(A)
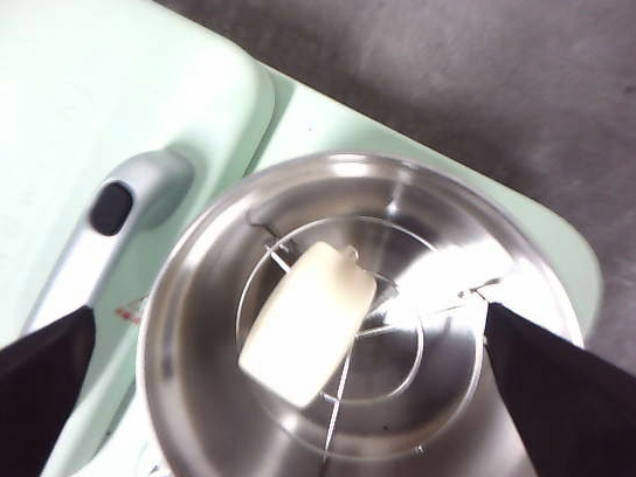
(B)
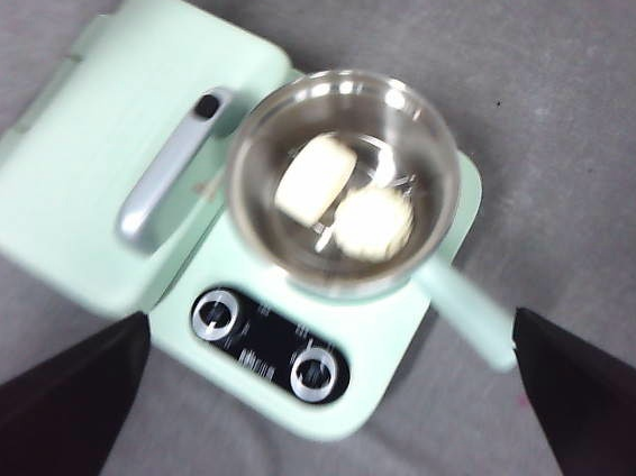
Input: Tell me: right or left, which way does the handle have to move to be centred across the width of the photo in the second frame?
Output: left
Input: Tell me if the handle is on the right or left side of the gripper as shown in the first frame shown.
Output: left
